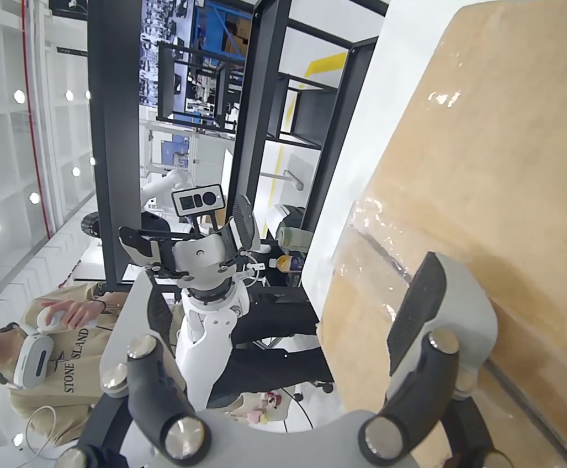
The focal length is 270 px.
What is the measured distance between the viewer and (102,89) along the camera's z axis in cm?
53.9

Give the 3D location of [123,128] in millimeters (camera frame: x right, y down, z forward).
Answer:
(-405, -262, 691)

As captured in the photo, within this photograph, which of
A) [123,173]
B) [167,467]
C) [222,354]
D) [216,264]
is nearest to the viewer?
[167,467]

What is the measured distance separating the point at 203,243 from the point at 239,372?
25.83 inches

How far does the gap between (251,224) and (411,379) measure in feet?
0.69

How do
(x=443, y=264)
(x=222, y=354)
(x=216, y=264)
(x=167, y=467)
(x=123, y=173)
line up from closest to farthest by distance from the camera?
(x=167, y=467), (x=443, y=264), (x=216, y=264), (x=222, y=354), (x=123, y=173)

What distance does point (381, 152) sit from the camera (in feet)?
1.37

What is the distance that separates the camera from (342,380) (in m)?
0.20

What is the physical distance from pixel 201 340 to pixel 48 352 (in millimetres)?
670

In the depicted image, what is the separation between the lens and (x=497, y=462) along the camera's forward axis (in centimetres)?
5.9

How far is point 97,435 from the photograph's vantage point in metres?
0.07

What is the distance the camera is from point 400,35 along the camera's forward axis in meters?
0.38

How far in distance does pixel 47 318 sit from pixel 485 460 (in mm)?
986

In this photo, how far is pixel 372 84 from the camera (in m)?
0.45

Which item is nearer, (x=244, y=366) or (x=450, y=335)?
(x=450, y=335)

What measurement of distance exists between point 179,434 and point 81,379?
95.9cm

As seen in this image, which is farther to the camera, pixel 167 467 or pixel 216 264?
pixel 216 264

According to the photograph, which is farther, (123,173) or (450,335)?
(123,173)

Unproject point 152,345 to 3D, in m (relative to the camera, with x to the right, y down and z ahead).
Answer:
(-0.037, 0.031, 0.075)

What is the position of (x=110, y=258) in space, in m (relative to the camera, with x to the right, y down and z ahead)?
(-0.412, 0.062, 0.648)

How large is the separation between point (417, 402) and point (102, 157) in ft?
2.31

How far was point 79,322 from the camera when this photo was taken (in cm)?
75.5

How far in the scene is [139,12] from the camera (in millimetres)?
700
